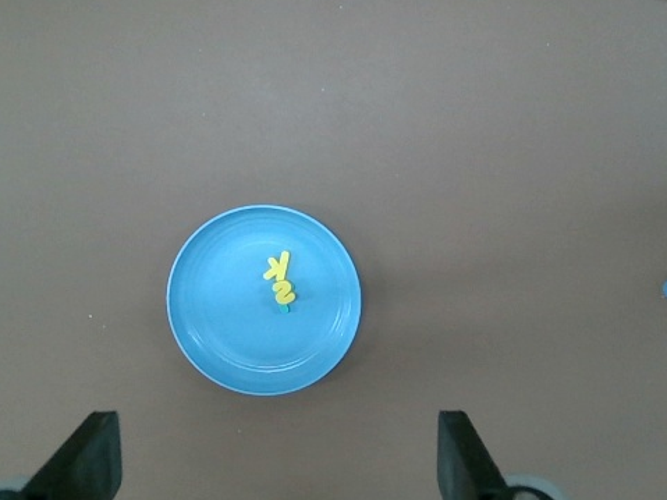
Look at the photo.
Prompt: How wide must the gripper open to fit around the blue plate seen at column 256, row 348?
Response: 19.6 centimetres

Prompt: what is distance of the blue plate seen at column 256, row 348 to the camera
Response: 57.0 centimetres

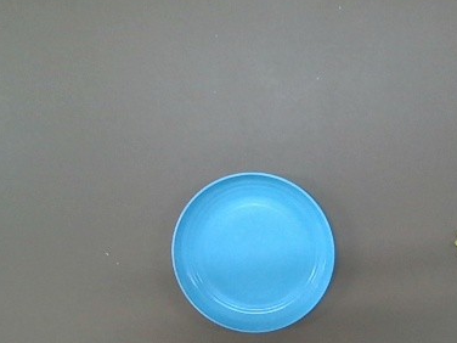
Prompt: what is distance of the blue plate seen at column 252, row 237 to the camera
Response: 58.8 centimetres

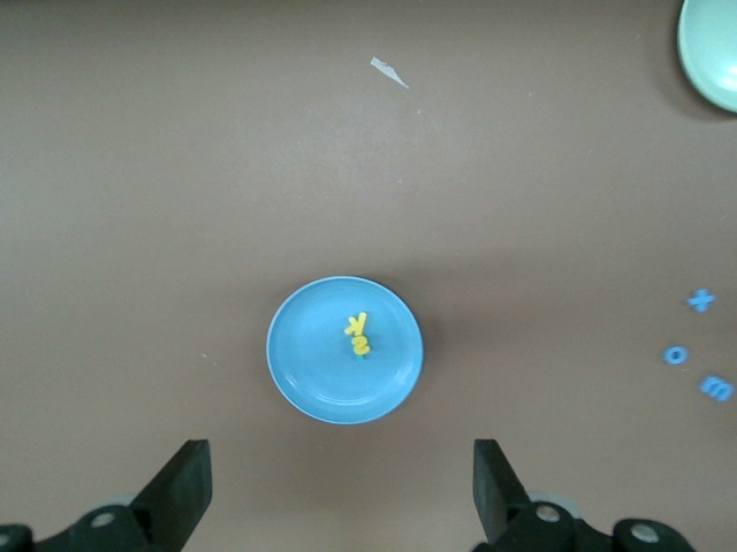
Prompt: what is distance of the blue plate seen at column 336, row 385 to the camera
Response: 59.3 centimetres

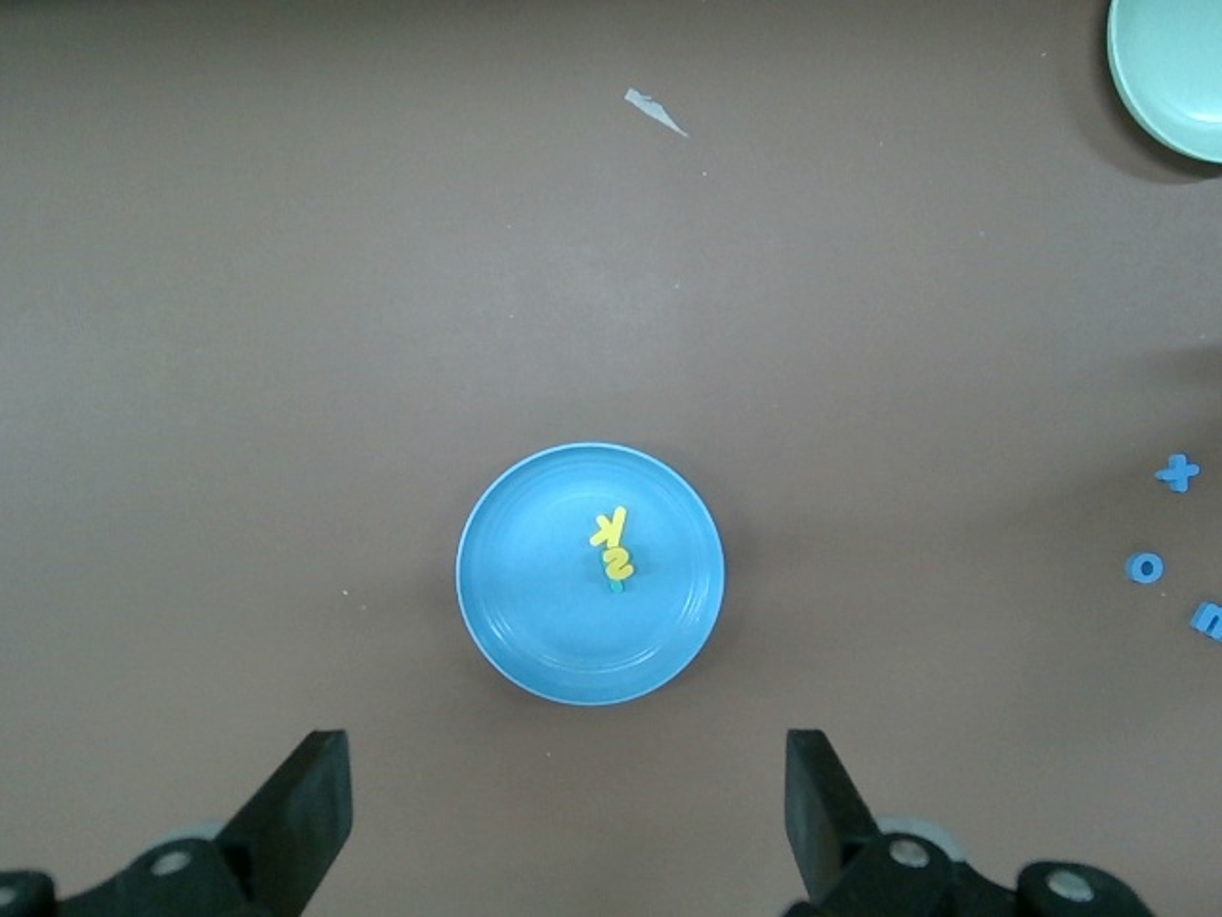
Prompt: what is distance of the blue plate seen at column 545, row 612 to the camera
Response: 56.6 centimetres

